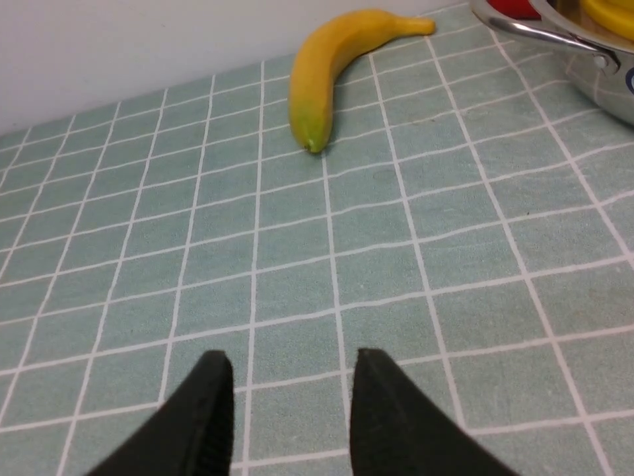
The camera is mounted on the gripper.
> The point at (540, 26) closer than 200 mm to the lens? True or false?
False.
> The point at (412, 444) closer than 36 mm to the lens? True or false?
False.
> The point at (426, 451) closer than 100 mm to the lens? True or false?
True.
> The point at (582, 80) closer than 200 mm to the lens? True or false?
False.
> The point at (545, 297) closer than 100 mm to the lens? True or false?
False.
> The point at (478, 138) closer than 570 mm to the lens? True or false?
True.
